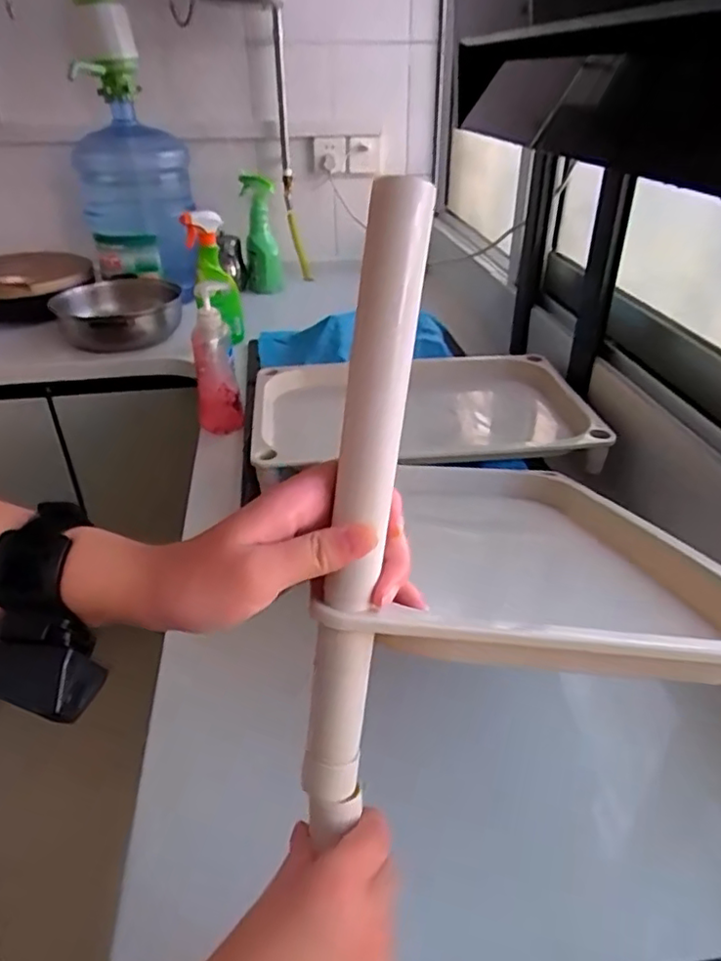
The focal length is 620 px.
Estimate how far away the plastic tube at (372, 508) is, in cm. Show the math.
Endpoints: (406, 176), (324, 841)
Physical span ≈ 31.1 cm
Apparent span = √((406 - 324)² + (841 - 176)²) = 670 px
Distance from the camera = focal length × physical span / apparent span = 620 × 31.1 / 670 = 28.8 cm
